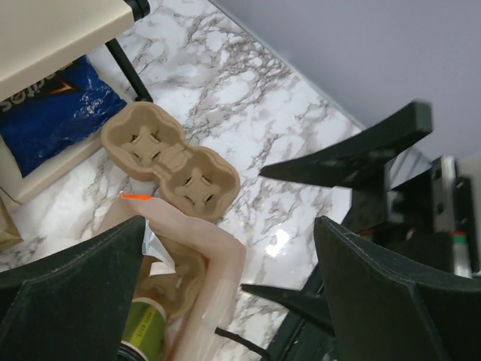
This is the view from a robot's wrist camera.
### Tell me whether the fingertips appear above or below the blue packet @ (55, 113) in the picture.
below

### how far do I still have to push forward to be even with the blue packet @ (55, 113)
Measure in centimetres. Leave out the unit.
26.0

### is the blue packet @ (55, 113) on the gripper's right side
no

